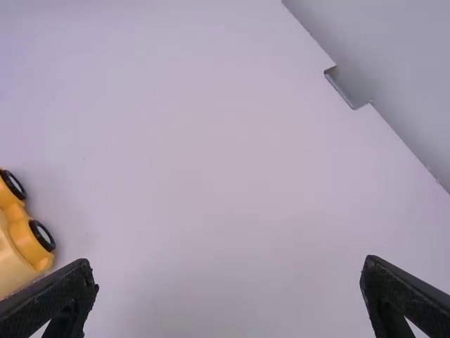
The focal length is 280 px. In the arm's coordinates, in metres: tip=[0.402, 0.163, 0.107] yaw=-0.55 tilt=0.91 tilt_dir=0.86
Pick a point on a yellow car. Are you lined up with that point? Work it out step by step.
Yellow car: pixel (27, 243)
Going straight down, the gripper lands at: (191, 290)
Offset right in the picture ~ -0.114 m
Offset up in the picture ~ 0.026 m
Picture right, in the arm's axes = (cos(yaw), sin(yaw)) = (cos(-0.55), sin(-0.55)) = (0.853, -0.523)
Picture up, in the arm's axes = (-sin(yaw), cos(yaw)) = (0.523, 0.853)
Move = offset right * picture right + offset up * picture up = -0.114 * (0.853, -0.523) + 0.026 * (0.523, 0.853) = (-0.084, 0.082) m
Target = tip + move = (0.402, 0.163) + (-0.084, 0.082) = (0.318, 0.245) m
Length of the move = sqrt((-0.084)**2 + 0.082**2) = 0.117 m
Lined up (within 0.02 m)? 0.117 >= 0.02, so no
